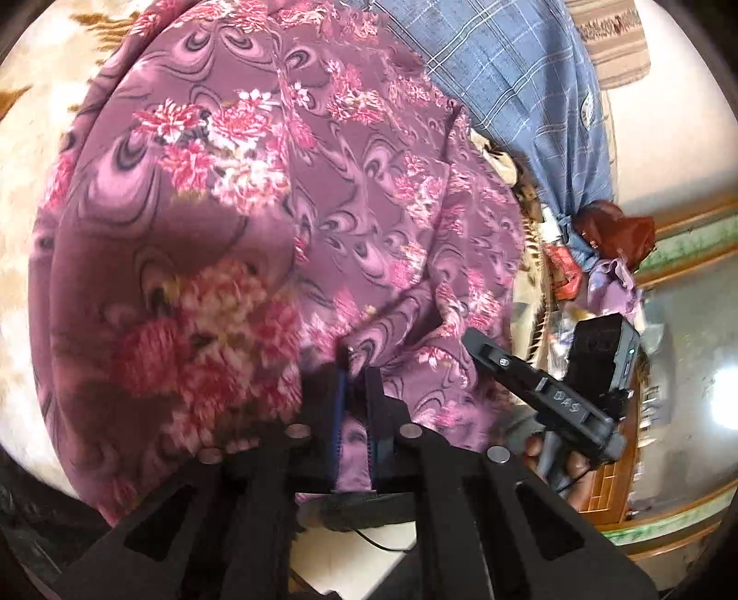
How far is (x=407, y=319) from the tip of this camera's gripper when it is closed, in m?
0.056

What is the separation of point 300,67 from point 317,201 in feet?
0.298

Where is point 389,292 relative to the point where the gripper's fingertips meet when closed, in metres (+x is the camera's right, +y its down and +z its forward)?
(0.021, -0.041, 0.046)

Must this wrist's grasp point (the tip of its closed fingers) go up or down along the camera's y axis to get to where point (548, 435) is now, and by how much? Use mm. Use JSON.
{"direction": "down", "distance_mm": 74}

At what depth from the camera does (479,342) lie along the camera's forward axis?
0.646 ft

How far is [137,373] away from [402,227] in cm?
18.2

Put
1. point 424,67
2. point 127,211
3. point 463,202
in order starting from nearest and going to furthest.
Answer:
point 127,211
point 463,202
point 424,67

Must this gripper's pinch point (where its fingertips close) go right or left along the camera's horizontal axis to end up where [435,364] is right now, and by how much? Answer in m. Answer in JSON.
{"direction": "right", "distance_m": 0.050}

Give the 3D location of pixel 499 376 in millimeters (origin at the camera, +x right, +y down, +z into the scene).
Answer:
(104, 53, 182)

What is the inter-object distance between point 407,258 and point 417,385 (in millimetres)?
87

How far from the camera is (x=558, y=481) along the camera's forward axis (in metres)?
0.157

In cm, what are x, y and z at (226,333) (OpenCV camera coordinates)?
(-4.5, 1.1, 9.2)

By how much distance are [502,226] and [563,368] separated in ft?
1.788

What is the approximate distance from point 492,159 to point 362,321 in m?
0.502

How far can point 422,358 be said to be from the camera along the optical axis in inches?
6.56

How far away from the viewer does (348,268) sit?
15.3 centimetres

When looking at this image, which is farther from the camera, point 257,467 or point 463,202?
point 463,202

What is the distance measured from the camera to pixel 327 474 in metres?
0.067

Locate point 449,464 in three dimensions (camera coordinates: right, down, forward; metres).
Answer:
(0.026, 0.045, 0.066)

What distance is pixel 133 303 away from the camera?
66 mm

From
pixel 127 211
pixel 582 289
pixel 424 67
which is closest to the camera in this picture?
pixel 127 211

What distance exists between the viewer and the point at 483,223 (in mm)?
265

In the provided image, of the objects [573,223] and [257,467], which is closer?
[257,467]

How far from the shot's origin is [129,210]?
0.063 metres

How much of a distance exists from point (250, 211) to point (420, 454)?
98 millimetres

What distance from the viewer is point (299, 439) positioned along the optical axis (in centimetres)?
7.7

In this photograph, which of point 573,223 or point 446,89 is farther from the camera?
point 573,223
